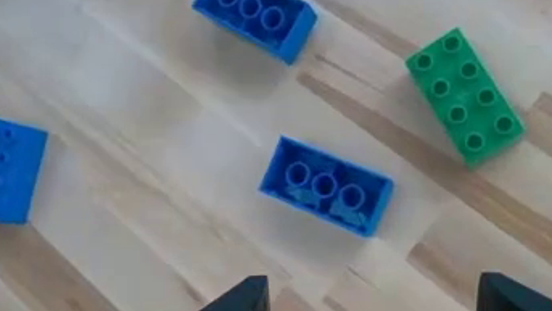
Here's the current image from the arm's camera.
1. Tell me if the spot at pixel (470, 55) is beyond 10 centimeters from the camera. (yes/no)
yes
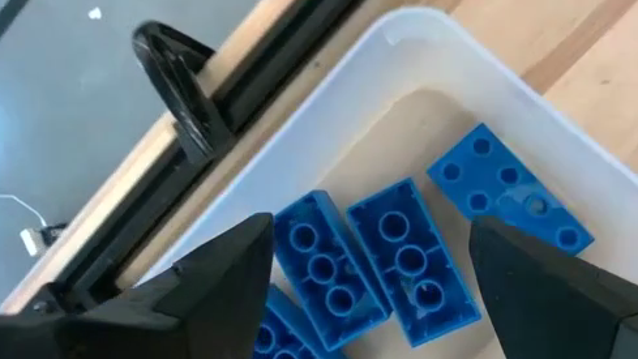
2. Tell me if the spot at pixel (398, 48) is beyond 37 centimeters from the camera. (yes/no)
no
